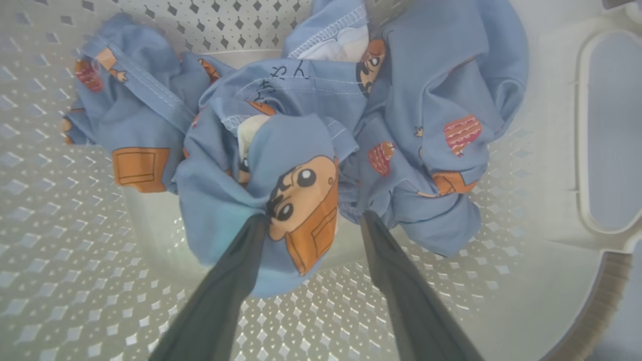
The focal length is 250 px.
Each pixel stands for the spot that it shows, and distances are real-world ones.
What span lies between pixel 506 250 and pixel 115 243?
24.9cm

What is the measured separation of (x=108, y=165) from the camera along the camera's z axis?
15.9 centimetres

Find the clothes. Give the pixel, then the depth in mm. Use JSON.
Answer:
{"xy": [426, 75], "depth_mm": 112}

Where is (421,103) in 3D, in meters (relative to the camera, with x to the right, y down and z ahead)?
(0.045, -0.042, 0.112)

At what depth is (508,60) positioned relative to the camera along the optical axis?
4.87 inches

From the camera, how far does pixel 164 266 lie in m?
0.182

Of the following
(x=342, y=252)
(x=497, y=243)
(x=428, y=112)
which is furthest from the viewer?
(x=342, y=252)

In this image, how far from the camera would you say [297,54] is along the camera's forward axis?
14.1cm

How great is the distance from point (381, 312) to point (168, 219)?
171 mm

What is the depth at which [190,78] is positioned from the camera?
13.8 centimetres

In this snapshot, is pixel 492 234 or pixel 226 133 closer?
pixel 226 133

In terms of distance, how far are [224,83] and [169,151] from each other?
0.047m

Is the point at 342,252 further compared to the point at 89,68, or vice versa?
the point at 342,252

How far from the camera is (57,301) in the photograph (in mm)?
112

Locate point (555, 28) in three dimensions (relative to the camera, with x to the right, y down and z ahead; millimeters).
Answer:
(118, -84, 116)

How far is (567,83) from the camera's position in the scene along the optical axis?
0.120 meters

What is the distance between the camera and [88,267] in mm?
133

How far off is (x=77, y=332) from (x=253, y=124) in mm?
133
